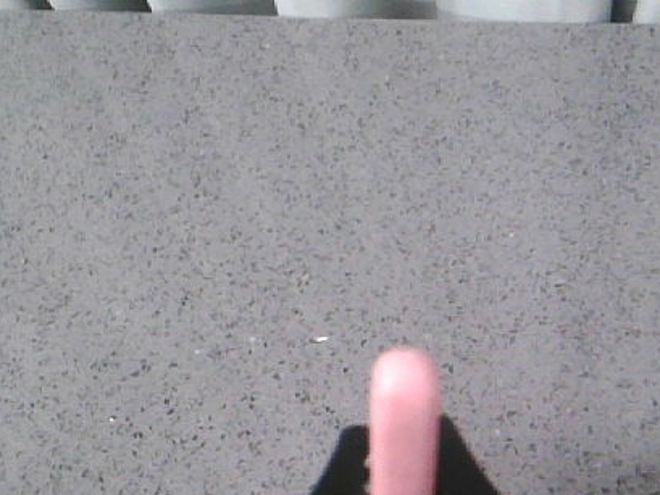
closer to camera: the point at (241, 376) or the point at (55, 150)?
the point at (241, 376)
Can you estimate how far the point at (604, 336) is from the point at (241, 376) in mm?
approximately 149 millimetres
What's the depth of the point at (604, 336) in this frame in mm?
approximately 309 millimetres
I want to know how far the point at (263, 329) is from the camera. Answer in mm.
approximately 343 millimetres
